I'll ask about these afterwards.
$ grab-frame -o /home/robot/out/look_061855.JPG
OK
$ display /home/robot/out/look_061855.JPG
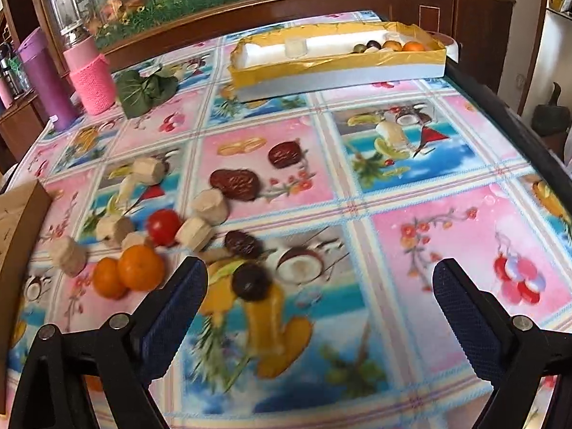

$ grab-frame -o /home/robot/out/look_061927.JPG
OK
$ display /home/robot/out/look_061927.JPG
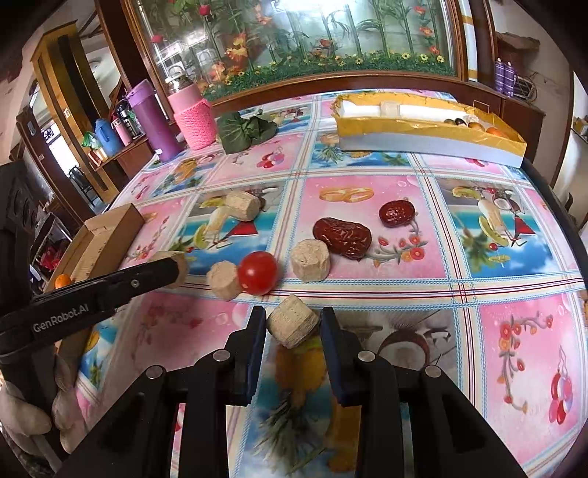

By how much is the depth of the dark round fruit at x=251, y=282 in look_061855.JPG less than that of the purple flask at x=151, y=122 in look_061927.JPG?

21.0cm

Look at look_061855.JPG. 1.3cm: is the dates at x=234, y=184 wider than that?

yes

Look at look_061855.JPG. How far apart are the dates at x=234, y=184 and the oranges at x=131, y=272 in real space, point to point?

10.8cm

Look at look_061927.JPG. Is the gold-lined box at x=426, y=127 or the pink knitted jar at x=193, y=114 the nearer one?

the gold-lined box

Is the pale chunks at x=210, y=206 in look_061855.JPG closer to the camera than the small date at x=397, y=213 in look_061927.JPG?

no

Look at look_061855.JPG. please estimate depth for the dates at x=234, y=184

23.0cm

